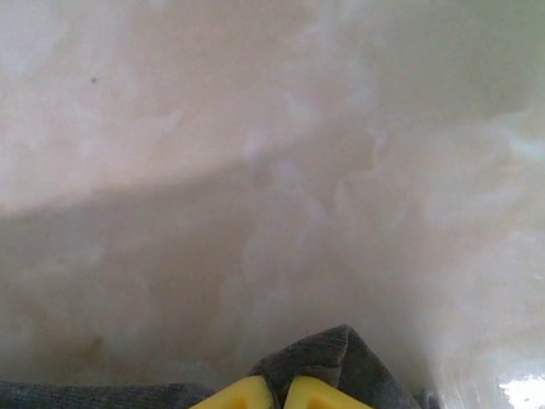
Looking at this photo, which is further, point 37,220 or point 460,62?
point 37,220

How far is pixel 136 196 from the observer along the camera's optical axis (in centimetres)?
15.3

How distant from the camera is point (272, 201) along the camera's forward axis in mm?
148

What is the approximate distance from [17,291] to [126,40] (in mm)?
89

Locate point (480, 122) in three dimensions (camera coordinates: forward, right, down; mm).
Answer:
(137, 57, -22)

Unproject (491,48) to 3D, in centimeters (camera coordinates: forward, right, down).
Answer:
(13.3, 5.8, -4.2)

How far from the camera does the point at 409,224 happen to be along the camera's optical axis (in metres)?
0.144

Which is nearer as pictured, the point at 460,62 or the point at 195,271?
the point at 460,62

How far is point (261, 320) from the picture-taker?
0.155m

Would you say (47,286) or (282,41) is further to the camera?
(47,286)

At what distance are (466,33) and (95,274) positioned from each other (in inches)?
5.15

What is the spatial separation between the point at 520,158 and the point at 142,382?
0.444 feet

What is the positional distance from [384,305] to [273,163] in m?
0.054

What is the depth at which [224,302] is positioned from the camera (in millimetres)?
155

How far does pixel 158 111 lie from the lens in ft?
0.486

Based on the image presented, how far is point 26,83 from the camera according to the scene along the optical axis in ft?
0.499

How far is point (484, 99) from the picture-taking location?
136 millimetres

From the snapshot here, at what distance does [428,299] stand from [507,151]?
0.047 m

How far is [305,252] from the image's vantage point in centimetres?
14.9

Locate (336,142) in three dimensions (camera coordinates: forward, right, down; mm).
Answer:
(143, 18, -17)
